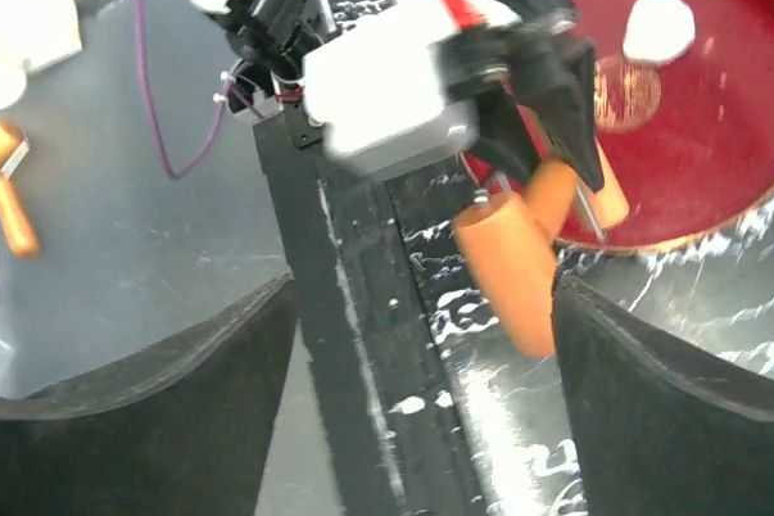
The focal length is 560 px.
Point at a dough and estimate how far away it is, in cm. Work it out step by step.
Position in the image: (659, 26)
Edge pixels: (627, 27), (695, 27)
Size in the image = 695 - 627 = 68 px
Physical size ~ 5.7 cm
Depth = focal length * physical size / size in the image = 560 * 5.7 / 68 = 46.9 cm
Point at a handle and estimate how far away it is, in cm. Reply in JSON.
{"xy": [521, 274], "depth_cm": 20.1}
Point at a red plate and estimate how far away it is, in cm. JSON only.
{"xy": [720, 157], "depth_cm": 45.4}
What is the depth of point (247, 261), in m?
0.57
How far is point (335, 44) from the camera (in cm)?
17.8
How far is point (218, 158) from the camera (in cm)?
61.8
